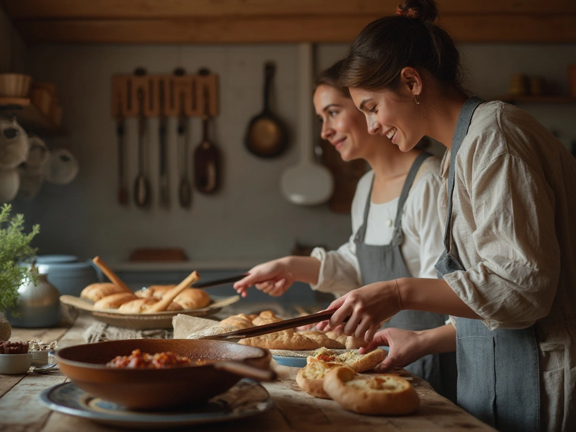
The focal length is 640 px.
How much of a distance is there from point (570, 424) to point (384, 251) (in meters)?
0.99

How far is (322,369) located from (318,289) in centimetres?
115

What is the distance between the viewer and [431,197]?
2.07 meters

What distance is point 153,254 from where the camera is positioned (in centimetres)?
473

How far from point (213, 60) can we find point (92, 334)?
10.6ft

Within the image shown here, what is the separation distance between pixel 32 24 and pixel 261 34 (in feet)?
5.22

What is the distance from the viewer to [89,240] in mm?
4797

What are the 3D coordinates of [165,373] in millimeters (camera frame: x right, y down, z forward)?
(-179, 231, 937)

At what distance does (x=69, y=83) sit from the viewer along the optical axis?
4.77 meters

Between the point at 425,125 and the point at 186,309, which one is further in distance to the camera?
the point at 186,309

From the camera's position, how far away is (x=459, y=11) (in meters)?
4.48

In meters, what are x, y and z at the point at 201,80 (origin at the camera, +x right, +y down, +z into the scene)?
(-0.65, -1.02, 4.79)

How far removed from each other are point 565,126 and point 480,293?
13.9 ft

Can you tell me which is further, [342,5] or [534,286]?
[342,5]

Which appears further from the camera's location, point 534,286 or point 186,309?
point 186,309

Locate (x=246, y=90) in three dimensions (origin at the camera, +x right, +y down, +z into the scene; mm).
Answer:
(-317, -956, 4848)

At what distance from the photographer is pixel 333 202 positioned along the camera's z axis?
191 inches

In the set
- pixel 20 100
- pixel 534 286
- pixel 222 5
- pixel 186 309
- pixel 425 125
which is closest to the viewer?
pixel 534 286

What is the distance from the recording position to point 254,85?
4.85 m

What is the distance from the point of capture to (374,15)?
4.50 meters

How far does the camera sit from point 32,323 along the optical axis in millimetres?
2146

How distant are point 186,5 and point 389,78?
3166 mm

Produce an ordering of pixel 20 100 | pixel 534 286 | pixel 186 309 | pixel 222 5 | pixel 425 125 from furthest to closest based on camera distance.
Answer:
pixel 222 5 > pixel 20 100 > pixel 186 309 > pixel 425 125 > pixel 534 286
